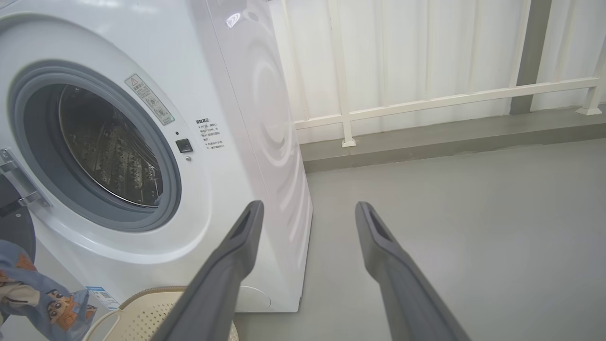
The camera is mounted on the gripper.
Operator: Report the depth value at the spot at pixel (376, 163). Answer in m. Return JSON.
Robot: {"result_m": 1.185}
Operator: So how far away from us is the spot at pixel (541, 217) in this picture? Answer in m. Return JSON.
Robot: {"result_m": 0.673}
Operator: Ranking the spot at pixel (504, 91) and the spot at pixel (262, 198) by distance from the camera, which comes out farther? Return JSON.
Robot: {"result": "spot at pixel (504, 91)"}
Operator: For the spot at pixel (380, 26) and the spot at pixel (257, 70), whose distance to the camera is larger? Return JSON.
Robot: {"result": "spot at pixel (380, 26)"}
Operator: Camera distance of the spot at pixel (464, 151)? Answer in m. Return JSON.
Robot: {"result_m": 1.085}
